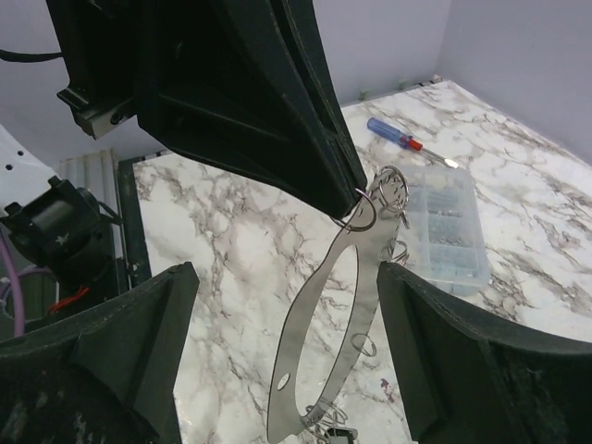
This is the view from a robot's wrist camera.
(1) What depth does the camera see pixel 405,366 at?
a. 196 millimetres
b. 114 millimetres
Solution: b. 114 millimetres
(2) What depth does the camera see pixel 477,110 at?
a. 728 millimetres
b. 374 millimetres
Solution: a. 728 millimetres
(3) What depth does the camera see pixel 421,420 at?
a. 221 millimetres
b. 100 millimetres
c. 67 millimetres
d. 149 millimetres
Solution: b. 100 millimetres
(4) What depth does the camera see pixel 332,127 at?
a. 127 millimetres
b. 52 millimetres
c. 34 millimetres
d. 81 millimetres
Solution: a. 127 millimetres
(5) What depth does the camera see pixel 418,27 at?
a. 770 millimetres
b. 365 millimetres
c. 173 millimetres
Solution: a. 770 millimetres
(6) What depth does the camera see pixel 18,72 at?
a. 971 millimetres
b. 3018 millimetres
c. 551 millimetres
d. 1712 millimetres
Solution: c. 551 millimetres
